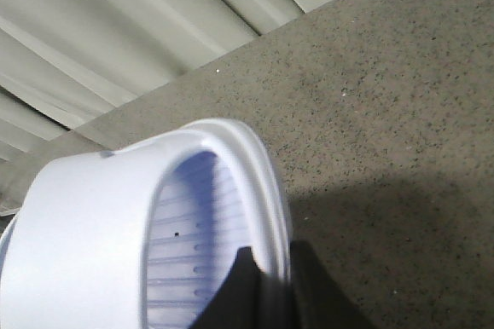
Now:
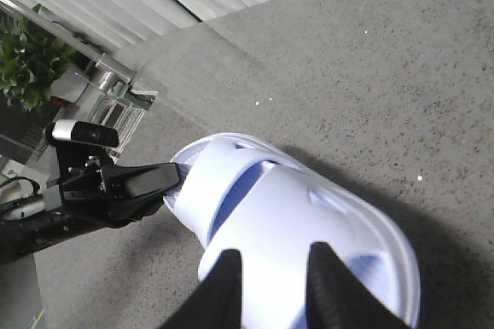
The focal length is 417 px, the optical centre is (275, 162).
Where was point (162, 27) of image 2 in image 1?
[28, 144]
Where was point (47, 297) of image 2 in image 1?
out of view
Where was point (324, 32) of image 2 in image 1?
[189, 114]
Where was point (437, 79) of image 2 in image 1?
[282, 128]
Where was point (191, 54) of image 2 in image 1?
hidden
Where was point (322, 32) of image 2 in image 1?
[187, 114]
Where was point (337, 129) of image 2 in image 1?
hidden
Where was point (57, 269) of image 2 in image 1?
out of view
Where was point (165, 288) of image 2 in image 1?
out of view
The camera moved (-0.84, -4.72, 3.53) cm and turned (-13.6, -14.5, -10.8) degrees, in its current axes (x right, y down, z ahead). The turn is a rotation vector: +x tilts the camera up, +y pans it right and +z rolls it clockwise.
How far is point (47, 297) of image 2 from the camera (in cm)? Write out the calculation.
Match in image 1: out of view, so can't triangulate
Estimated depth ≈ 74.1 cm
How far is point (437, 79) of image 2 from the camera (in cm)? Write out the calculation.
Match in image 1: (282, 128)
Lens distortion: small
Without the rotation = (282, 128) rotated by (13.6, 14.5, 10.8) degrees = (410, 34)
Shift in y = 34 − 79 = -45 px
Pixels from centre = 34 − 162 = -128 px
Depth = (focal length × move down − pixels from centre × move ahead) ÷ shift = (417 × (-4.72) − (-128) × 3.53) ÷ (-45) = (-1968.24 − (-451.84)) ÷ (-45) = -1516.4 ÷ (-45) = 33.7 cm
